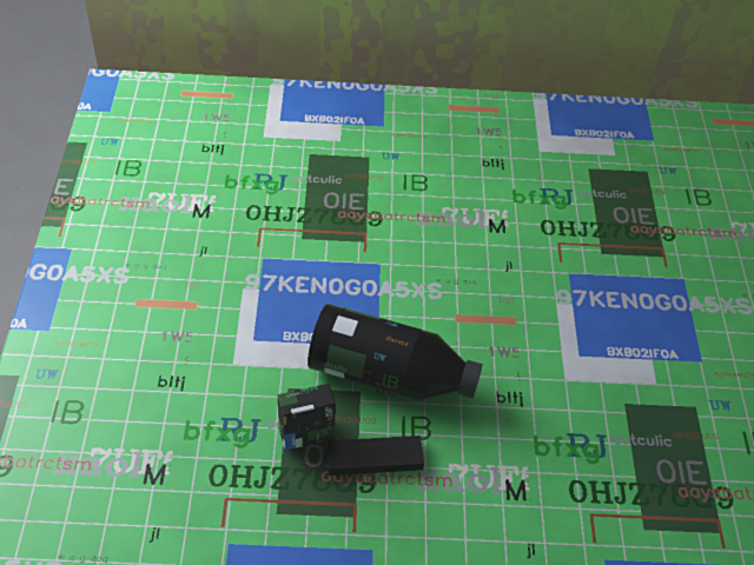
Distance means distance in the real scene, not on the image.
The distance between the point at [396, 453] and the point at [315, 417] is 0.074 m.
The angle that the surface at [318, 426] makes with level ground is 90°.
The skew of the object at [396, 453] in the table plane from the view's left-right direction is 5°.
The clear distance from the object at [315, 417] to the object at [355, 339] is 0.029 m.
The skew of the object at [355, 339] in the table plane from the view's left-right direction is 17°.
